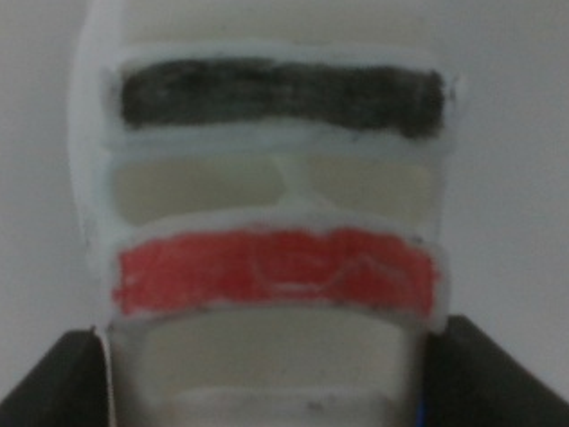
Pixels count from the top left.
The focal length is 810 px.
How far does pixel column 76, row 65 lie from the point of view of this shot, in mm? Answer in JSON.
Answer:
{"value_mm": 182}
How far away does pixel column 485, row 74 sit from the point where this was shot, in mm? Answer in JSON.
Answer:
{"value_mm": 200}
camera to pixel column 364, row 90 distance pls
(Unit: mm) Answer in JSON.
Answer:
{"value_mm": 98}
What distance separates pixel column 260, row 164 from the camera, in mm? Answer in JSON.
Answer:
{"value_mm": 96}
